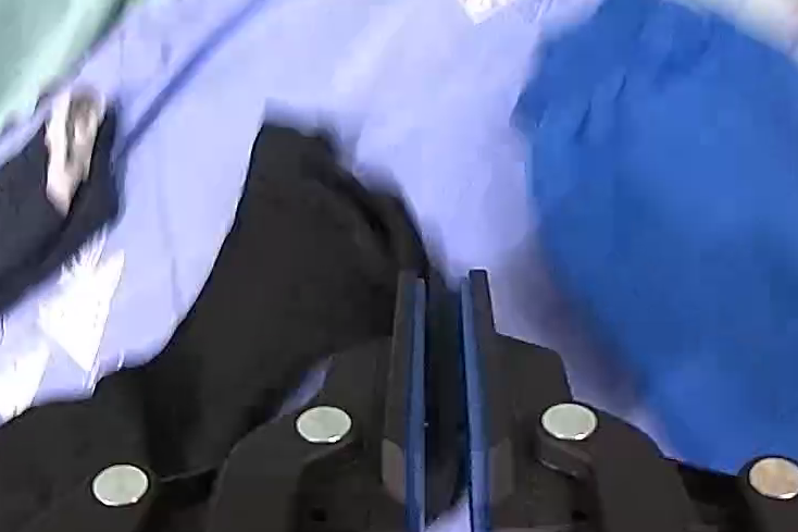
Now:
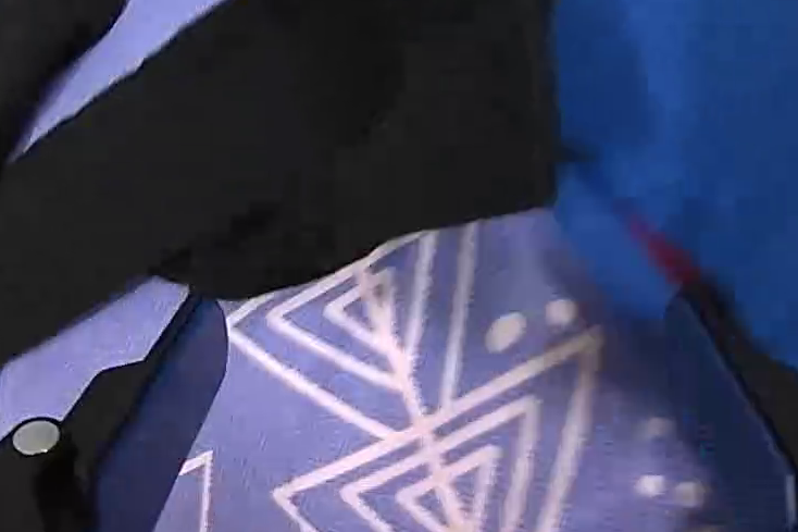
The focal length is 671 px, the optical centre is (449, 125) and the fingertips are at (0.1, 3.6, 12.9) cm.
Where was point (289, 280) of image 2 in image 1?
out of view
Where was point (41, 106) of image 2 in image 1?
[288, 394]
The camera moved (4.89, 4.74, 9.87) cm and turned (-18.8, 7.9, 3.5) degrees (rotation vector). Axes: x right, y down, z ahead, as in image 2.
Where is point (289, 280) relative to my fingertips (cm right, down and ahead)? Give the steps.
Match in image 1: out of view, so can't triangulate
Depth by eye ≈ 17.7 cm
Right of the camera ≈ -4.4 cm
Down from the camera ≈ 4.3 cm
Offset = (right, down, depth) - fingertips = (-4.4, 4.3, 17.7) - (0.1, 3.6, 12.9) = (-4.5, 0.7, 4.8) cm
Between the fingers? no
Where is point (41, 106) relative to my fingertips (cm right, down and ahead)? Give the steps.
Match in image 1: (288, 394)
Lens distortion: too large to triangulate
Depth by eye ≈ 25.1 cm
Right of the camera ≈ -17.6 cm
Down from the camera ≈ -0.8 cm
Offset = (right, down, depth) - fingertips = (-17.6, -0.8, 25.1) - (0.1, 3.6, 12.9) = (-17.7, -4.4, 12.2) cm
Between the fingers? no
